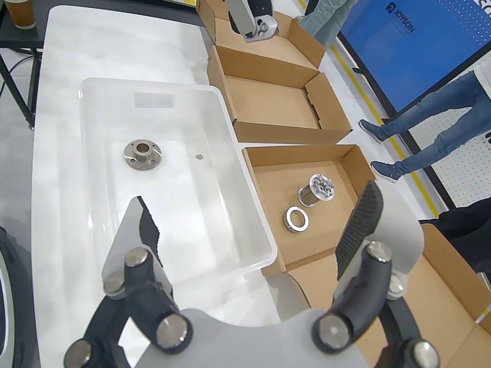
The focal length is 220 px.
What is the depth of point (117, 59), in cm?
41.4
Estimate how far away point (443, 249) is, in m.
0.397
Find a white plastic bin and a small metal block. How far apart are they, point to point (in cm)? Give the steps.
White plastic bin: pixel (202, 203), depth ≈ 35.9 cm
Small metal block: pixel (142, 155), depth ≈ 33.4 cm
Gap in the image plane ≈ 11.8 cm
Depth gap = 35.9 - 33.4 = 2.5 cm
Total distance = √(gap in the image plane² + depth gap²) = √(11.8² + 2.5²) = 12.1 cm
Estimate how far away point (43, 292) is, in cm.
23.0
